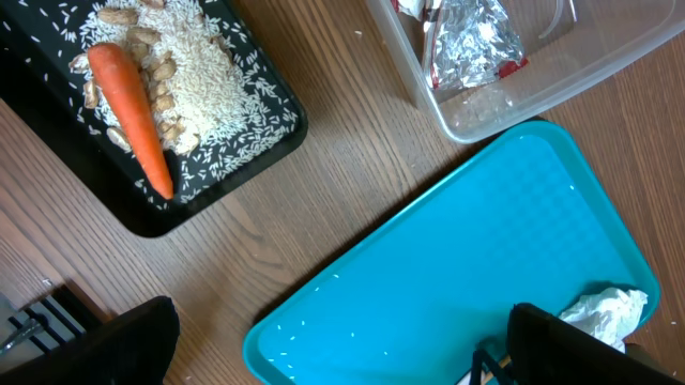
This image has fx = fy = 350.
<question>What is the distance between the camera and the foil wrapper at [471, 44]?</question>
<answer>0.281 m</answer>
<question>Of point [530, 316] and the black tray at [269, 140], which one is farther from the camera?</question>
<answer>the black tray at [269, 140]</answer>
<question>Need the closer of the carrot at [130, 111] and point [588, 340] to the camera.</question>
<answer>point [588, 340]</answer>
<question>From this vantage point, how far off is point [490, 57]?</question>
<answer>0.288 m</answer>
<question>Please compute the straight-line distance between point [533, 102] and the carrot at [130, 111].</question>
<answer>0.304 m</answer>
<question>For this image, determine the depth of point [264, 27].</question>
<answer>0.296 m</answer>
<question>Identify the one closer to the camera: point [533, 102] or point [305, 49].</question>
<answer>point [533, 102]</answer>
<question>Can you tell how far point [503, 72] is from the camera?</question>
<answer>0.305 m</answer>
